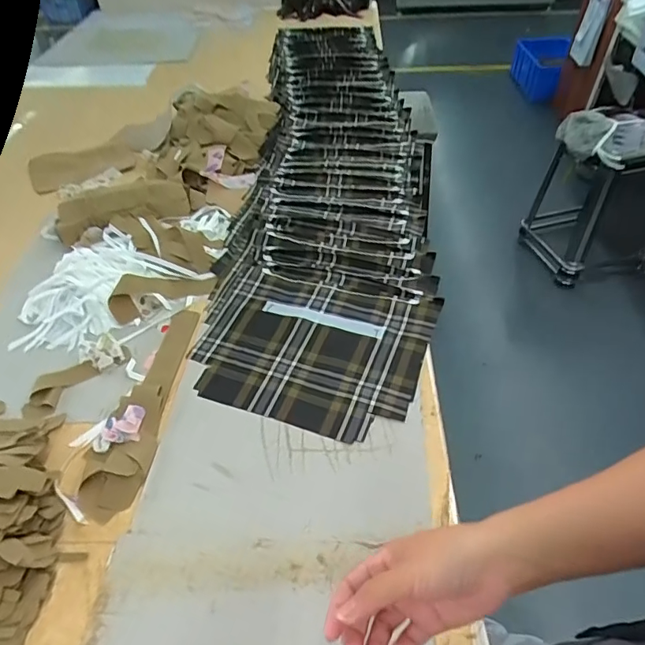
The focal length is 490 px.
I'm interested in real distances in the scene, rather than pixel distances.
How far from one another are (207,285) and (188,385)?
0.22 m

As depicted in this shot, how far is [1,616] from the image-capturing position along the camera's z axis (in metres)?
0.51

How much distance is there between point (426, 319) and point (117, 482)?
50.1 centimetres

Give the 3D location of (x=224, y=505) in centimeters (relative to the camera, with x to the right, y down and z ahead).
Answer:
(-12.2, 22.8, 60.7)

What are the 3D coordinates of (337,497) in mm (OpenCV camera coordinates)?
(18, 219, 612)

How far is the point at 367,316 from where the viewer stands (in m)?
0.80

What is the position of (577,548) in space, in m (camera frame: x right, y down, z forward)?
(0.168, 0.149, 0.322)

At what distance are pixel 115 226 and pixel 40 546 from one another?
0.58 metres

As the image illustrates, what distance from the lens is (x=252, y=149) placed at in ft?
3.83

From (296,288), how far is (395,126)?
55.7 cm

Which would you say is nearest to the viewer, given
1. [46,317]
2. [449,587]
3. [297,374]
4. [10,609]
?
[449,587]

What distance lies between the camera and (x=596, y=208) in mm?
1502

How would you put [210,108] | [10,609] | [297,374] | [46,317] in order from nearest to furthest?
[10,609] < [297,374] < [46,317] < [210,108]

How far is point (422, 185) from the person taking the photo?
1.61 metres

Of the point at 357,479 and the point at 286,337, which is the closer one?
the point at 357,479

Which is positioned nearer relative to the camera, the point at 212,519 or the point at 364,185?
the point at 212,519

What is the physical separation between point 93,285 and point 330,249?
0.41m

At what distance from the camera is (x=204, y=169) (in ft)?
3.42

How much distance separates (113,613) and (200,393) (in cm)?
29.2

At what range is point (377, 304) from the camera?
812 millimetres

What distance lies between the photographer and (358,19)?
173.6 centimetres

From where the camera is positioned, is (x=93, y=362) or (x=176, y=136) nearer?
(x=93, y=362)

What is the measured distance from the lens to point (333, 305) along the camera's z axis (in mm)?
821
